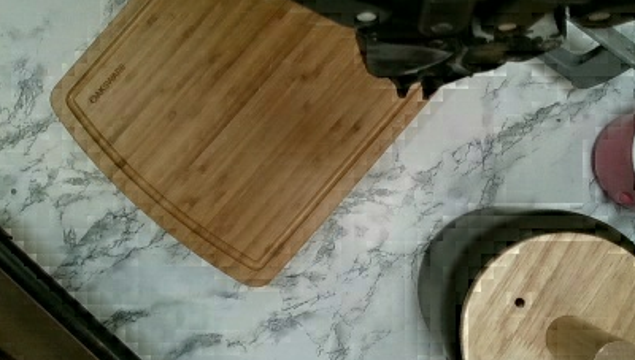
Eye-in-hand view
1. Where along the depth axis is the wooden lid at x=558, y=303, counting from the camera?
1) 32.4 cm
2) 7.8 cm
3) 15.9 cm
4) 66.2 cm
1
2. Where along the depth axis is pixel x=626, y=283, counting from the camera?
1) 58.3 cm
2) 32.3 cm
2
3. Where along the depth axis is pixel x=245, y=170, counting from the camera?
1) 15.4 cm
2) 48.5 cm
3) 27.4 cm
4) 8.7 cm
2
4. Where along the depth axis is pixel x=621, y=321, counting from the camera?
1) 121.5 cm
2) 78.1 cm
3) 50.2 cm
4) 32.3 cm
4
